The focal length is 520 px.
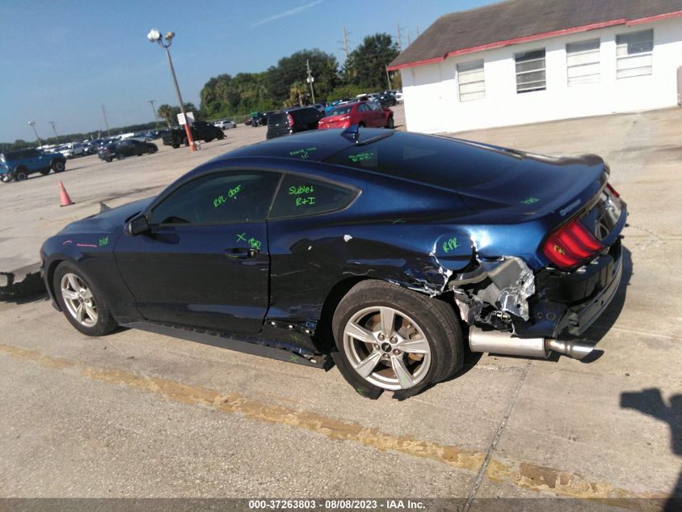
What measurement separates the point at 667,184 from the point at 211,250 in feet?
21.6

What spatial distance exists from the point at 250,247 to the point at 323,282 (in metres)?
0.60

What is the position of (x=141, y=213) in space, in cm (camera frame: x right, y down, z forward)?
(-162, -34, 426)

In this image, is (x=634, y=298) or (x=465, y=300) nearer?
(x=465, y=300)

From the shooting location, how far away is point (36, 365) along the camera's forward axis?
4.64m

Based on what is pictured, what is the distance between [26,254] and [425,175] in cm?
868

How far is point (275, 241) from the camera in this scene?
346 centimetres

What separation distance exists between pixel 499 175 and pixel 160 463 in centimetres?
274

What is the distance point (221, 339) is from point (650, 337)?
2999 millimetres

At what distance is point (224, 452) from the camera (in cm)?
311

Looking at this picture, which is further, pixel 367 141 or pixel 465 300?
pixel 367 141

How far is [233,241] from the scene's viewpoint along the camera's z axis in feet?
12.0

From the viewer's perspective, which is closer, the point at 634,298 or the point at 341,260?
the point at 341,260

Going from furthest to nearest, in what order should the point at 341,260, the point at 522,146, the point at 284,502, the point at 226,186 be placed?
the point at 522,146 > the point at 226,186 > the point at 341,260 > the point at 284,502

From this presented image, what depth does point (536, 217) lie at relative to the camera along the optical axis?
2.78m

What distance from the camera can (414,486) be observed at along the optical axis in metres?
2.63

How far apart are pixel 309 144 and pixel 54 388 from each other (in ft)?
9.16

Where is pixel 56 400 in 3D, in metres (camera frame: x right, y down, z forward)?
(-2.16, 1.10, 3.98)

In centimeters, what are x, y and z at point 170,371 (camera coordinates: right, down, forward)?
(-136, 92, 416)

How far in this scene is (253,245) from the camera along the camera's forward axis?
3.56 m

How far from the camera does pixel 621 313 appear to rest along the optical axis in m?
3.91

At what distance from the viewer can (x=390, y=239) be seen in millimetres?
3016

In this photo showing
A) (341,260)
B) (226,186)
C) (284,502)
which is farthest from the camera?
(226,186)
